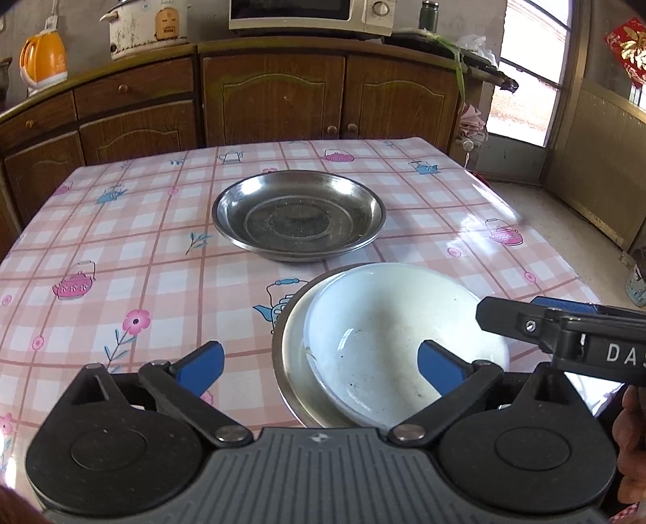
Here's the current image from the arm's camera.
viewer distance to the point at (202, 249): 33.4 cm
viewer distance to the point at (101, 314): 25.2 cm
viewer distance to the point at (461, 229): 39.9 cm
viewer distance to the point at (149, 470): 4.2 cm
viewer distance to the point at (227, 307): 27.4 cm
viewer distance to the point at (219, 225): 31.5 cm
